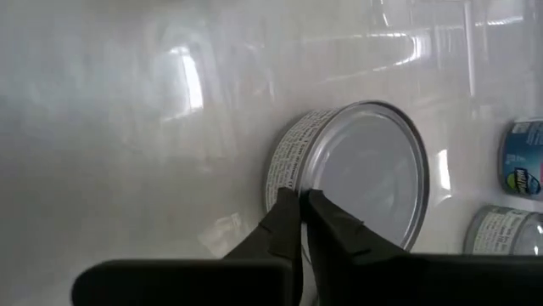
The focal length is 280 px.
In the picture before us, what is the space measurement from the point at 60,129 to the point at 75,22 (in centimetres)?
3.9

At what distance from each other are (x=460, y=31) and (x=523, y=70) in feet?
0.44

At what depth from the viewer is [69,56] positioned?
3.81 inches

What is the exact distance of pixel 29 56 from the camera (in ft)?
0.30

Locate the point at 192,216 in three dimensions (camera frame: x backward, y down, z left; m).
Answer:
(-0.119, 0.027, 0.037)

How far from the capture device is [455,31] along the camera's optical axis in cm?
22.5

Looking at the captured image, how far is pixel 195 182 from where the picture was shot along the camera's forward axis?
119 mm

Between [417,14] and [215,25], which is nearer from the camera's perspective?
[215,25]

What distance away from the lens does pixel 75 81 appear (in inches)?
3.86

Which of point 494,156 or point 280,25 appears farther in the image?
point 494,156

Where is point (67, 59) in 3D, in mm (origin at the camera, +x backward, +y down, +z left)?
(-96, -34, 75)

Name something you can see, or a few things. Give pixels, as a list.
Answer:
- short silver-topped round tin (356, 173)

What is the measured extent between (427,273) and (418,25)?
21.8cm

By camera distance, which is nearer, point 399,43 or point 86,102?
point 86,102

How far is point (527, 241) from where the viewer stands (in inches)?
9.27

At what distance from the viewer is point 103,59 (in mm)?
102

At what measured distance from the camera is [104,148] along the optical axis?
0.336 ft

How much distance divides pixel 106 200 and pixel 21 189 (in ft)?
0.08
